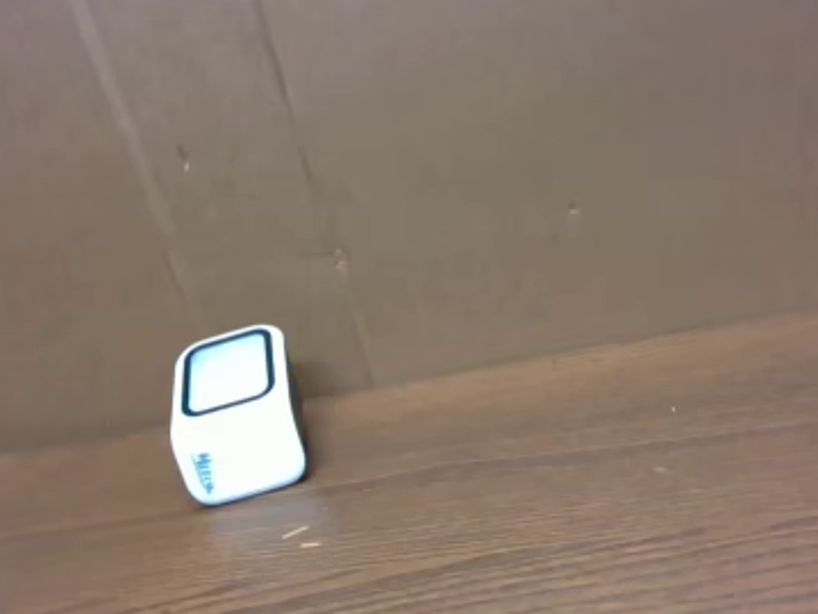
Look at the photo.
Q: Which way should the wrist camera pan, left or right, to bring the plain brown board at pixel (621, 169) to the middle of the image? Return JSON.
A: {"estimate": "right"}
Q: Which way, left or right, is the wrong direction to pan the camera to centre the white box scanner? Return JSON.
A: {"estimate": "right"}
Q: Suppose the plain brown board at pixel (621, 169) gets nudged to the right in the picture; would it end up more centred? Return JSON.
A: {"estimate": "no"}
